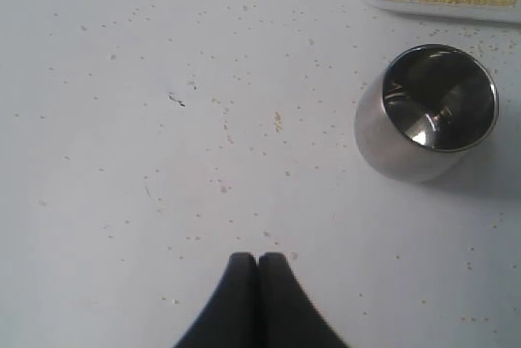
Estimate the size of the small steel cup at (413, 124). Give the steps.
True size ≈ 8.7 cm
Edges: (372, 166), (477, 61)
Size in the image = sqrt((477 - 372)^2 + (166 - 61)^2) = 148 px
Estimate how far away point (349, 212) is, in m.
0.328
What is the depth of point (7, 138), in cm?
33.8
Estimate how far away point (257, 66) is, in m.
0.361
